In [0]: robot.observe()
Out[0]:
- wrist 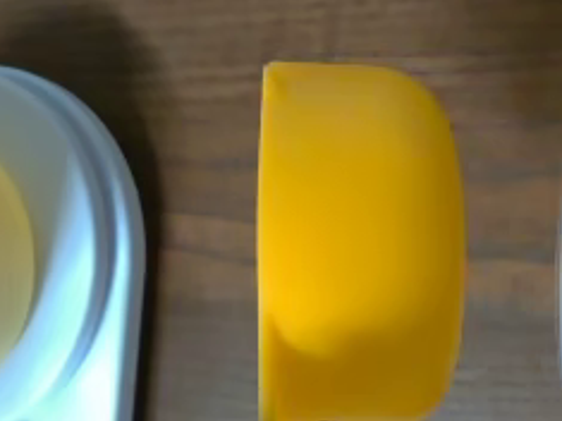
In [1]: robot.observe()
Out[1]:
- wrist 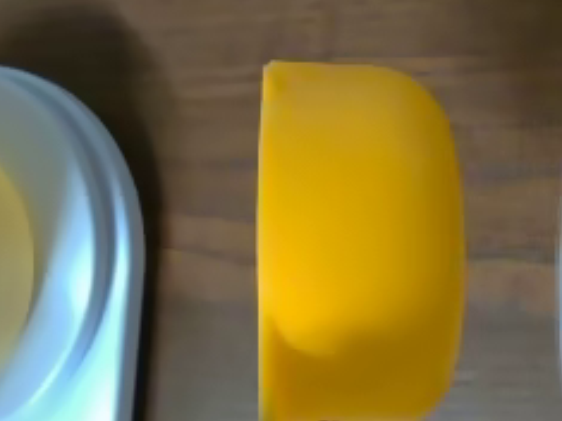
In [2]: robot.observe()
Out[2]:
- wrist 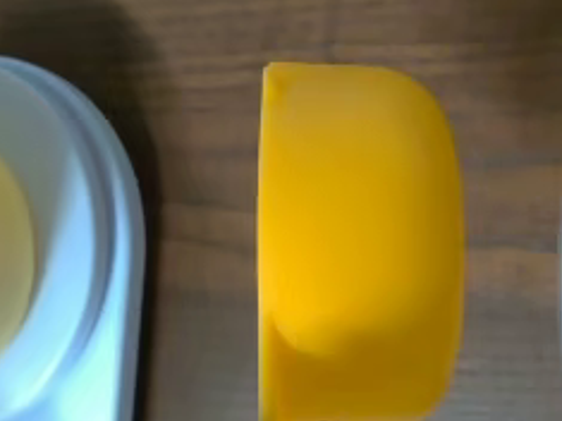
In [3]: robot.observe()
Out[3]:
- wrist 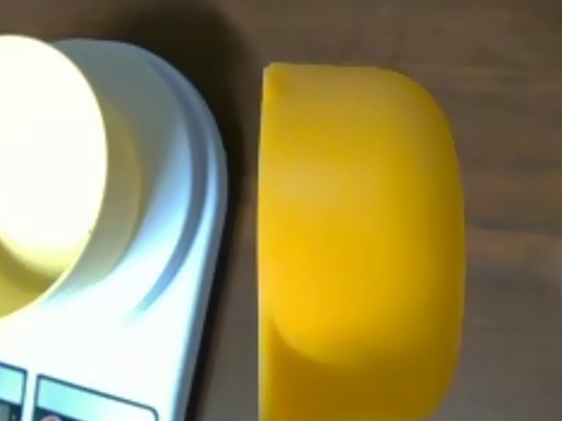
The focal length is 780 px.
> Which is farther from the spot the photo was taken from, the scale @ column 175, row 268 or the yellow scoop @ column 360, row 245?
the scale
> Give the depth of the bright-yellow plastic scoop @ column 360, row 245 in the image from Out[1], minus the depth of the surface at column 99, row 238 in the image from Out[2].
-165 mm
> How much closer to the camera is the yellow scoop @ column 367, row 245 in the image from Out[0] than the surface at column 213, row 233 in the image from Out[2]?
185 mm
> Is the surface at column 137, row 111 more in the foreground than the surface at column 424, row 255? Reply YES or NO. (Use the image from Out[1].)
NO
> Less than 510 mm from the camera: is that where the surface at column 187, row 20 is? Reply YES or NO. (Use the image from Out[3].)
YES
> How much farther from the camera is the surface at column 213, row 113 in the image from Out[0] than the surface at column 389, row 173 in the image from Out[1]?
188 mm
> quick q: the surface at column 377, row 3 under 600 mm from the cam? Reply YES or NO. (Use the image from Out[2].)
YES
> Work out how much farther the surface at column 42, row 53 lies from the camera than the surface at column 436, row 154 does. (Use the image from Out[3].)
201 mm
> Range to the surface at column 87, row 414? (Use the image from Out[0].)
273 mm
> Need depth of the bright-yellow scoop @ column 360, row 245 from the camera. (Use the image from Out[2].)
101 mm
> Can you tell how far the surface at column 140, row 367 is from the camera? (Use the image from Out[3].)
335 mm
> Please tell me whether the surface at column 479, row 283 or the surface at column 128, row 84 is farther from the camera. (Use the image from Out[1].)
the surface at column 128, row 84
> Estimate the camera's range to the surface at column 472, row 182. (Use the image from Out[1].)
256 mm
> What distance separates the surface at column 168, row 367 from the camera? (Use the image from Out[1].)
289 mm
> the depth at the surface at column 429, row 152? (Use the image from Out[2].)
107 mm
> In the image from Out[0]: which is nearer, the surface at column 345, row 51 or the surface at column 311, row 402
the surface at column 311, row 402
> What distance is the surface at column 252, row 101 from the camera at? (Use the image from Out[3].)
363 mm
